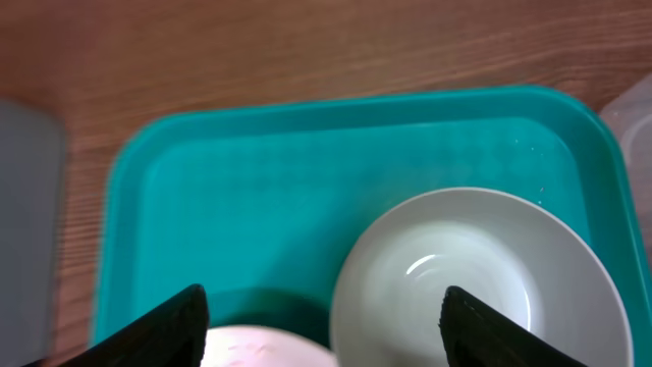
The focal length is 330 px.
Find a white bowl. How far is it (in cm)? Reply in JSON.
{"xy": [479, 275], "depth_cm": 18.5}
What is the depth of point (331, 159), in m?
0.216
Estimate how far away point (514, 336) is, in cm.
6.4
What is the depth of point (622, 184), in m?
0.177
